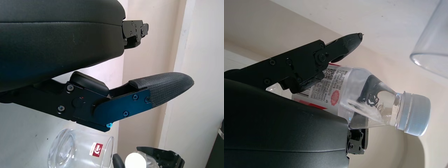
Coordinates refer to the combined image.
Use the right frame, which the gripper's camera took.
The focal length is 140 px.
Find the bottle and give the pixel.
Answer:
(364, 96)

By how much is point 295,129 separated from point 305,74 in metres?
0.037

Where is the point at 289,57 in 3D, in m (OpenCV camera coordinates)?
(-0.029, -0.016, 0.082)

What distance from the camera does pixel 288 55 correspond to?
8.1 cm

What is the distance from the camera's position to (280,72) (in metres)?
0.078

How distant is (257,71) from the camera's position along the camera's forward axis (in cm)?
7.1

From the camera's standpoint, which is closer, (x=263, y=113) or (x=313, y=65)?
(x=263, y=113)

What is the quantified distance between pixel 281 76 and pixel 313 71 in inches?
0.82

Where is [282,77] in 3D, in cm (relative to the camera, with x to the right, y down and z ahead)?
(-3.3, -0.4, 7.9)

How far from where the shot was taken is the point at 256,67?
0.233 ft

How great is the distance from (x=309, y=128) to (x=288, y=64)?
0.039 meters

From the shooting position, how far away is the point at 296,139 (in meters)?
0.062

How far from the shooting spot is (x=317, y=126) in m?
0.070

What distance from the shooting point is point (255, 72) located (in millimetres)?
70

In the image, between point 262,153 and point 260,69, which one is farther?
point 260,69

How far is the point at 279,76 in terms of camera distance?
7.8 cm
